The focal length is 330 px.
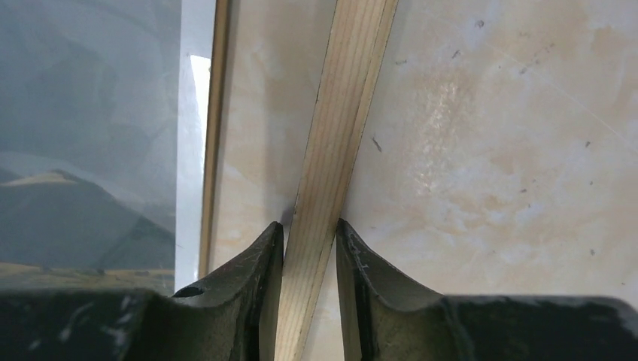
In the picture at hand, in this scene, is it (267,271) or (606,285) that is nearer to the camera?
(267,271)

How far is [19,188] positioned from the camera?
150mm

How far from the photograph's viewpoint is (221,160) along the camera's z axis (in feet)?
0.459

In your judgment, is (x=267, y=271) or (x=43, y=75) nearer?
(x=267, y=271)

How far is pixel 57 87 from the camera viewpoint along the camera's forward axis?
0.130 metres

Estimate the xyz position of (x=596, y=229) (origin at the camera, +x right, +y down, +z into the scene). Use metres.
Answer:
(0.123, 0.021, 0.142)

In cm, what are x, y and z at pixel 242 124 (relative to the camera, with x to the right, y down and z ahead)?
(-3.1, -2.4, 13.3)

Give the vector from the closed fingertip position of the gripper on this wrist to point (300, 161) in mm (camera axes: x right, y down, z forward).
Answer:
(-4, -30, -10)

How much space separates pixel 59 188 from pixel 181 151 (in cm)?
6.4

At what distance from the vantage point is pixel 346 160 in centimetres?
12.8

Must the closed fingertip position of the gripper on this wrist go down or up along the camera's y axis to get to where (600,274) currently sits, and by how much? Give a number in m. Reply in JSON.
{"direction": "down", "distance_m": 0.023}

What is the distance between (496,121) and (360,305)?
98mm

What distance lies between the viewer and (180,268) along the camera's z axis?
164 millimetres

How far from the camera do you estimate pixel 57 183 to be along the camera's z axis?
0.484 ft

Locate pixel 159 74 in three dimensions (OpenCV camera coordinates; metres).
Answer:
(-0.062, -0.042, 0.125)

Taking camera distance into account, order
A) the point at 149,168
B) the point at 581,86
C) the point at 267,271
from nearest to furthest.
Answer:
the point at 267,271
the point at 581,86
the point at 149,168

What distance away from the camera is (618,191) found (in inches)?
5.30

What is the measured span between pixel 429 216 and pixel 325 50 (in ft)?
0.275

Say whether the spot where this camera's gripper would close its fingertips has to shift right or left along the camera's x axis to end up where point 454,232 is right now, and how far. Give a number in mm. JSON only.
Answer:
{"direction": "right", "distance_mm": 66}

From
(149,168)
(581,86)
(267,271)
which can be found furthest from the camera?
(149,168)

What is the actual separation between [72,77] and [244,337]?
0.420ft

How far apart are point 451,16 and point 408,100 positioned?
0.031 m

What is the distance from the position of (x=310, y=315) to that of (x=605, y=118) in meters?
0.148

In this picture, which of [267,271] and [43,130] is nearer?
[267,271]

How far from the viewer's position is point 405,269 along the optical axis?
0.158 metres

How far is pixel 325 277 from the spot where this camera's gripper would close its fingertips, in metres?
0.032

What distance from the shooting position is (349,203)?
0.476 feet
